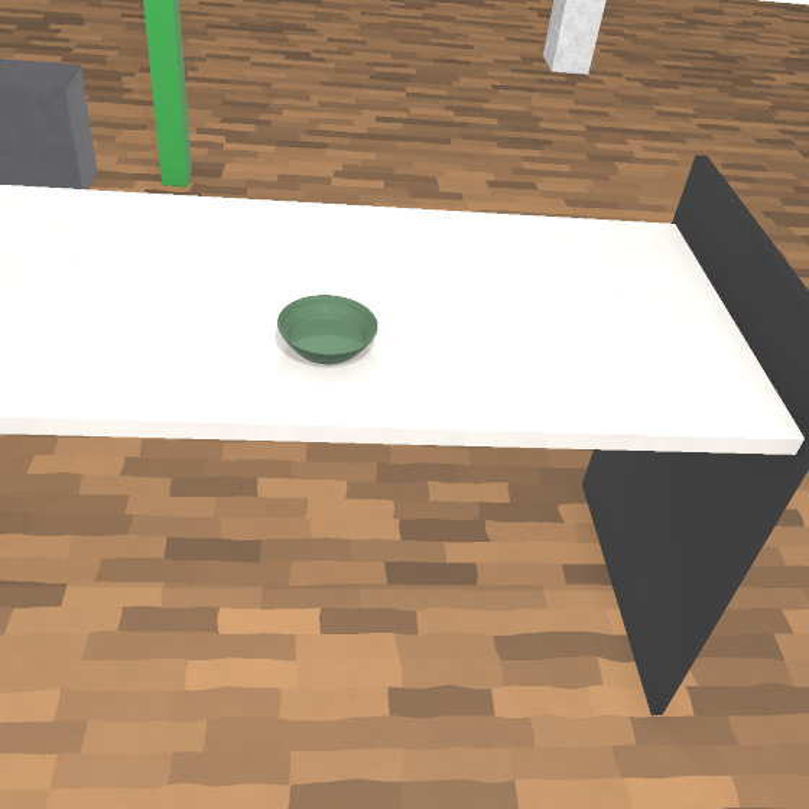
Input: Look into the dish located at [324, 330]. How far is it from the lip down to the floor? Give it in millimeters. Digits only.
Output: 27
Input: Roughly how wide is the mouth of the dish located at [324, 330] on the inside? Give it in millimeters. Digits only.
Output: 124
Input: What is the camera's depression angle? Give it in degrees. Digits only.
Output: 41
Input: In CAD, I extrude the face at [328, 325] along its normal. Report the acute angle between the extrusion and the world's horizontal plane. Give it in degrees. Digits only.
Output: 88
